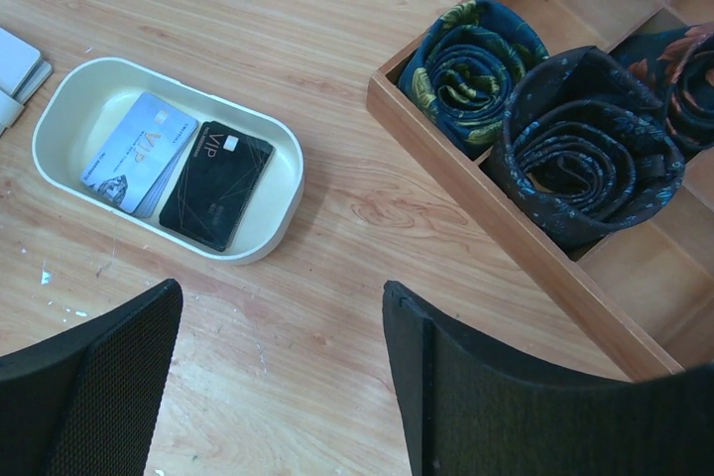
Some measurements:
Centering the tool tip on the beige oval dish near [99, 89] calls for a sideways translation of 15 centimetres left.
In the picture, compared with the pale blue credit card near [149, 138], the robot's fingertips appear lower.
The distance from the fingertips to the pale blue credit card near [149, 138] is 23 centimetres.
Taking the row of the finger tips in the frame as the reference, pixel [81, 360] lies below it.
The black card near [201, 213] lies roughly 18 centimetres from the fingertips.
